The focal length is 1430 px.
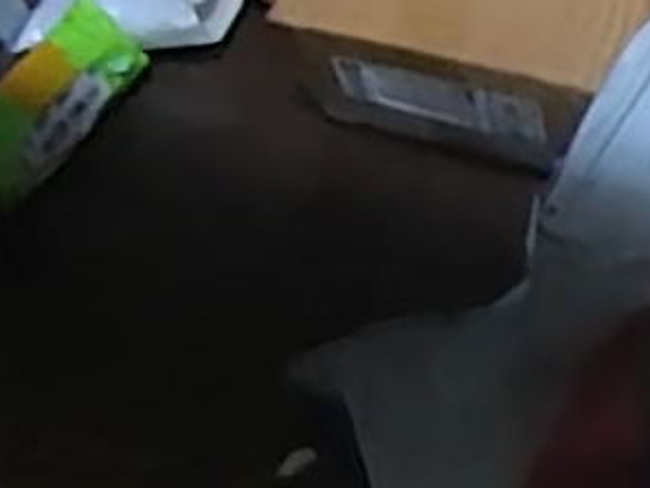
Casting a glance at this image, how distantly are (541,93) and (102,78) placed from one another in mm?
295

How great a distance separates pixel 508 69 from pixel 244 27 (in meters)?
0.26

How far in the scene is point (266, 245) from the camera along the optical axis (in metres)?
0.89

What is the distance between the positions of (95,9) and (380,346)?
0.33m

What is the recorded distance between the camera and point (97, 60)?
911 millimetres

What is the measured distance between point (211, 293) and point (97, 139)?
0.14 m

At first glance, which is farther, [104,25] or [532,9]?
[104,25]

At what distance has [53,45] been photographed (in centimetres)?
92.1

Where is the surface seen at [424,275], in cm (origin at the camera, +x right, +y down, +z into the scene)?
(5.8, 1.8, 82.6)

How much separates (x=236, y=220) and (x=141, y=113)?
0.12 metres

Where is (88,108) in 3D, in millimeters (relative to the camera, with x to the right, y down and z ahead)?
(-147, -85, 912)

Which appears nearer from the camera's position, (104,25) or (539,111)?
(539,111)

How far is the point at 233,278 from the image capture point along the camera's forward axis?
87.7cm

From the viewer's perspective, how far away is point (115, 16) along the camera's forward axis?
0.94 meters

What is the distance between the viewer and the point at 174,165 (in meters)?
0.94

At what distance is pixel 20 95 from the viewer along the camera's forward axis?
0.90 m

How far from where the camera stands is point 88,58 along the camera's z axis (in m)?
0.92

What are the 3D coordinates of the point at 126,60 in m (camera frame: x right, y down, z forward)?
(-0.125, -0.116, 0.916)

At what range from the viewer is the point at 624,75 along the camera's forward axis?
720 millimetres

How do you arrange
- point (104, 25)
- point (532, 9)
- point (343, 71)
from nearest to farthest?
point (532, 9) → point (343, 71) → point (104, 25)

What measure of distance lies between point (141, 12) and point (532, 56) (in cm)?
30.1

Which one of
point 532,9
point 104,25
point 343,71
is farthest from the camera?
point 104,25
